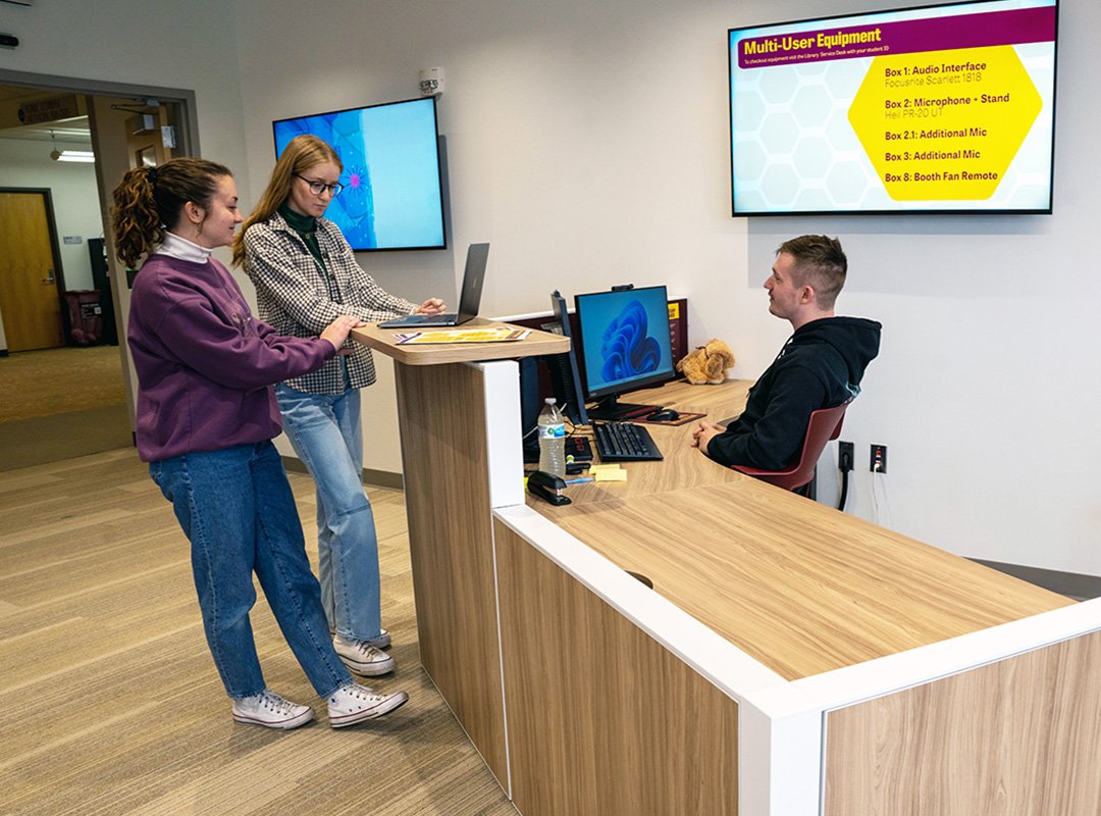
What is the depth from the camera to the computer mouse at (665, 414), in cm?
309.2
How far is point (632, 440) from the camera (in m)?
2.64
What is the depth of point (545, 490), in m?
2.15
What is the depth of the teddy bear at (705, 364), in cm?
376.4
